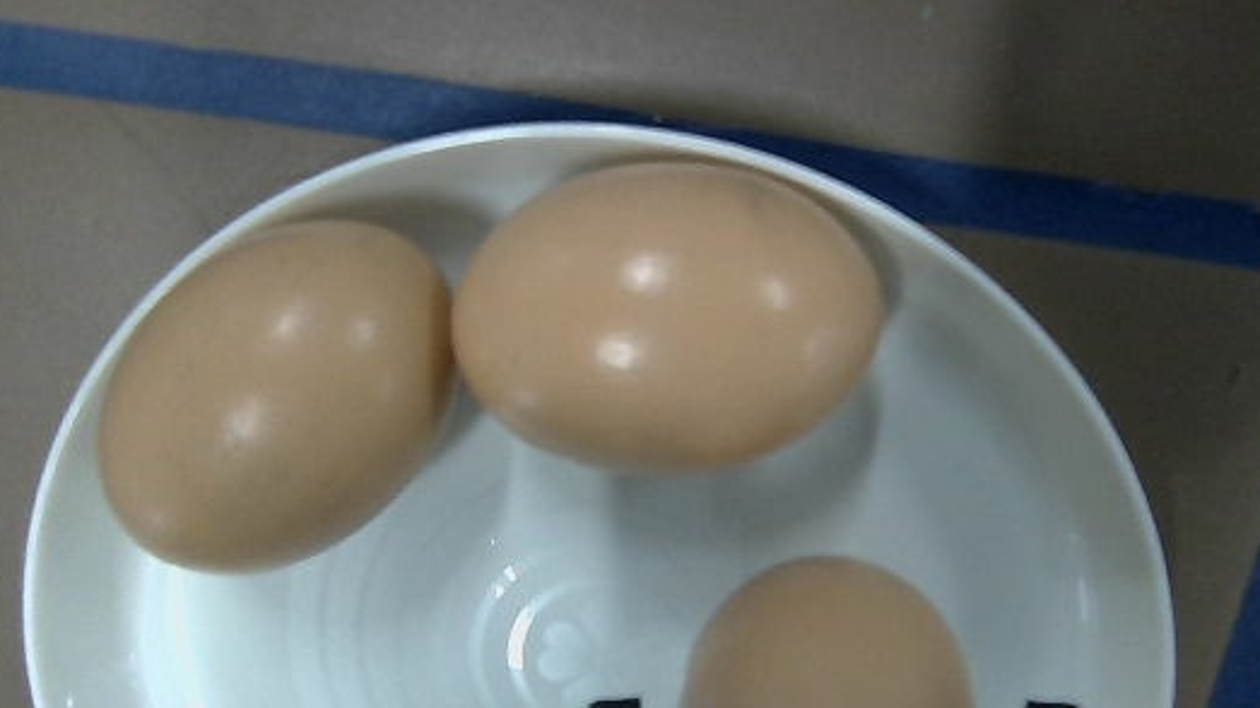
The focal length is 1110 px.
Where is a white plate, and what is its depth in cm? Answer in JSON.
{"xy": [430, 668], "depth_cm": 20.4}
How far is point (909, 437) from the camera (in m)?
0.19
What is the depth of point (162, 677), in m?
0.20
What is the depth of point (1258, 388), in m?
0.19
